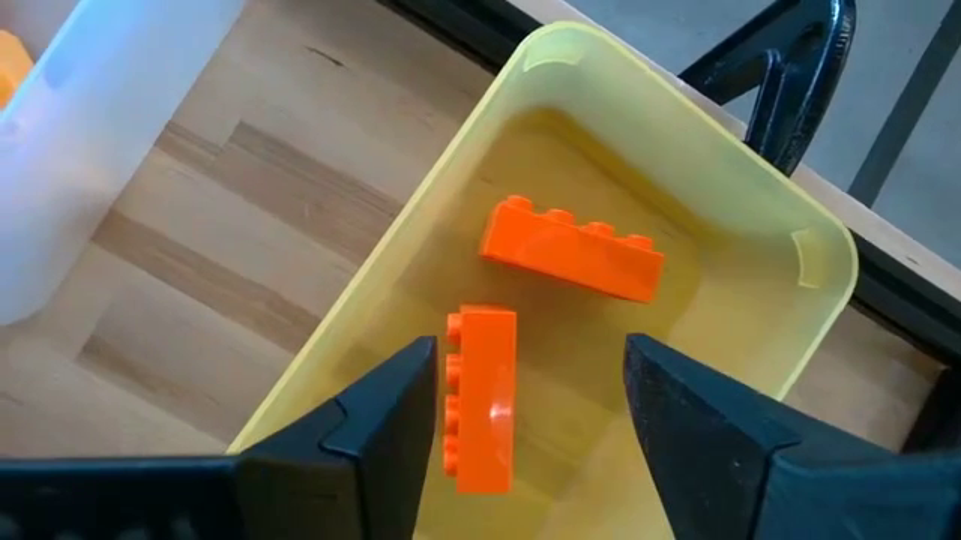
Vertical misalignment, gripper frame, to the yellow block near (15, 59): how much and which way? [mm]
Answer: Offset is 66 mm up.
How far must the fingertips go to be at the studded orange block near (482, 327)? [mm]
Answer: approx 60 mm
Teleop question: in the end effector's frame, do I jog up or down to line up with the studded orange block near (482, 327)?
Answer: In the gripper's frame, pointing straight at the studded orange block near (482, 327) requires the gripper to move down.
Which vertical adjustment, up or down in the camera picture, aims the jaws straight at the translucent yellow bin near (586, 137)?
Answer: Should be up.
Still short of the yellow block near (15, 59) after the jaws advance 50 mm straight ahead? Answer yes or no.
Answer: Yes
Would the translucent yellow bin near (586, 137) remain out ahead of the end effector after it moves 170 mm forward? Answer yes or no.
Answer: No
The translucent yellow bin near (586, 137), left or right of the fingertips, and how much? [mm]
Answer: For the translucent yellow bin near (586, 137): 29 mm to the right.
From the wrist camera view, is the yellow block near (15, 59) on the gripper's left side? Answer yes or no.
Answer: Yes
